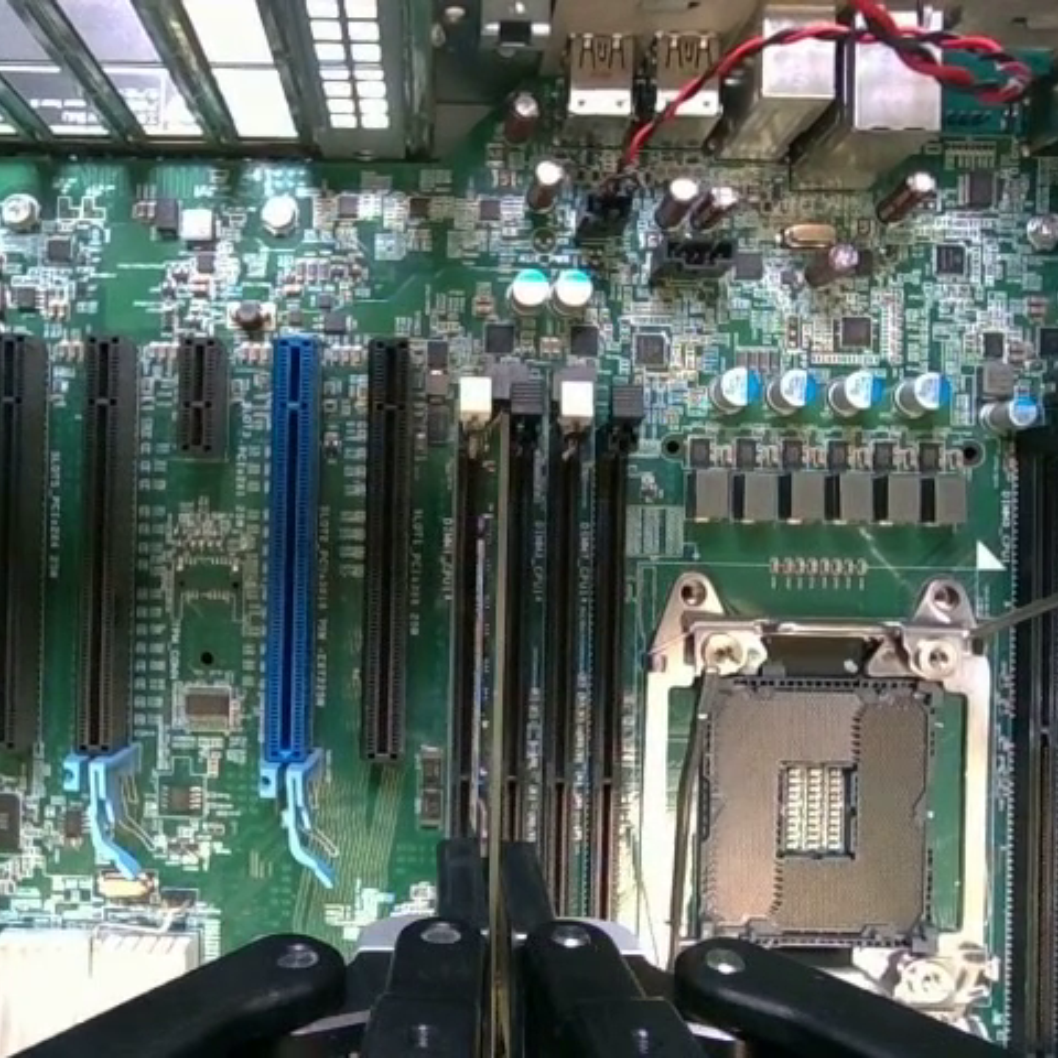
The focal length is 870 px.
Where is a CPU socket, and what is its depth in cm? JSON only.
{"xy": [816, 796], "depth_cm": 19.1}
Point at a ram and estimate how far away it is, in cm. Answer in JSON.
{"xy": [499, 664], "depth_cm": 18.9}
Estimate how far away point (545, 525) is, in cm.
19.2
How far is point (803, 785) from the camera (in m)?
0.191
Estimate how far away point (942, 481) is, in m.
0.187
